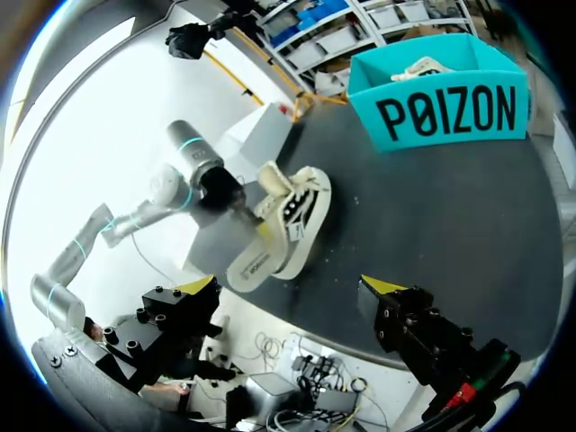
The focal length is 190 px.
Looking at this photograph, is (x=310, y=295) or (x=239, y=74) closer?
(x=310, y=295)

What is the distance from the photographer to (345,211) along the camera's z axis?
1.219 ft

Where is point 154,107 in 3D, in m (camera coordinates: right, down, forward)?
(-1.245, -0.978, 1.227)

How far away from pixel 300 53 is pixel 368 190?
2.26 m

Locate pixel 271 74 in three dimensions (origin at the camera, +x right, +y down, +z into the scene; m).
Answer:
(-0.220, -1.742, 1.918)

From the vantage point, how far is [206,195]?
33.8 cm

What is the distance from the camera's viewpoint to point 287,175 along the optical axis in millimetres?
571

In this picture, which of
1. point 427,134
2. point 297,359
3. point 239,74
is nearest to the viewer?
point 427,134

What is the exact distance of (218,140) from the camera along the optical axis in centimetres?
175.2

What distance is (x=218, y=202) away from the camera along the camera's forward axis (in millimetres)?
343

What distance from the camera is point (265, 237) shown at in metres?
0.34

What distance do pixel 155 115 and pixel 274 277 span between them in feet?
5.86

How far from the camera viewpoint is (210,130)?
1679 mm

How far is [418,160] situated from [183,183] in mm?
506

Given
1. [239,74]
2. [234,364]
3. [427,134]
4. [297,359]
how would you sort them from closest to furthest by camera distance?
[427,134] < [297,359] < [234,364] < [239,74]

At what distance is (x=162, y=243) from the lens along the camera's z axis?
4.452 feet

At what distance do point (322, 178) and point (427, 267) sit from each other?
0.27m

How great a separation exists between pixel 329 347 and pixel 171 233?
1.48 meters

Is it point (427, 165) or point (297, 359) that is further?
point (297, 359)

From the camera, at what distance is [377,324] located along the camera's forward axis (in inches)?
2.80

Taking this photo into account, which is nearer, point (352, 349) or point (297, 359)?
point (352, 349)

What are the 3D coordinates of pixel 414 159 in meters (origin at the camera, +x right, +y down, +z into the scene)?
(0.254, -0.108, 0.313)

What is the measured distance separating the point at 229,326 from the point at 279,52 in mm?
3135
